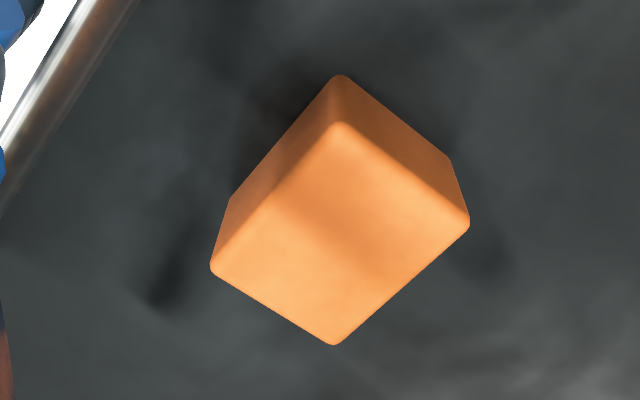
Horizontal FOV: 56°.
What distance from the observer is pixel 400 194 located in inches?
5.07

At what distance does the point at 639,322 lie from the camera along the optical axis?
0.189 metres

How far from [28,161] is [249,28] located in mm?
62

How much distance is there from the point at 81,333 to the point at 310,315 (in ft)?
0.306

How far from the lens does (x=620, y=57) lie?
14.7cm

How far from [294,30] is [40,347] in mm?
138

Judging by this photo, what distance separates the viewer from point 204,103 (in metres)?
0.156

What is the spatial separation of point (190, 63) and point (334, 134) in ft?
0.163

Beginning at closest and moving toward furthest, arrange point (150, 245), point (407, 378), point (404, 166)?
1. point (404, 166)
2. point (150, 245)
3. point (407, 378)

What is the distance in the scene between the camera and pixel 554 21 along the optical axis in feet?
0.468

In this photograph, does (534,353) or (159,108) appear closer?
(159,108)

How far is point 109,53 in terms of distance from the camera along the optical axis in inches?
5.89

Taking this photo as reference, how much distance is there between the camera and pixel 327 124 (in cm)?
12.5

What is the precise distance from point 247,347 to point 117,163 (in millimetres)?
75

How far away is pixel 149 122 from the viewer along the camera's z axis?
0.521 feet

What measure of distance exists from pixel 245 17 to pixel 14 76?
0.197 ft

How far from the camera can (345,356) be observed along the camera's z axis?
20.0 centimetres

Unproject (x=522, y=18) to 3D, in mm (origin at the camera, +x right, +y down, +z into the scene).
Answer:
(48, -43, 143)

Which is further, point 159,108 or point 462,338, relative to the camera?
point 462,338

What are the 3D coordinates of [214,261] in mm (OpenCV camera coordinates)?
(-25, 14, 141)

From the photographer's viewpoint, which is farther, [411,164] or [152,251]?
[152,251]

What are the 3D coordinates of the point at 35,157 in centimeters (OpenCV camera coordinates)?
(-7.1, -1.1, 15.1)

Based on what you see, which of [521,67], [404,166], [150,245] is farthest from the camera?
[150,245]
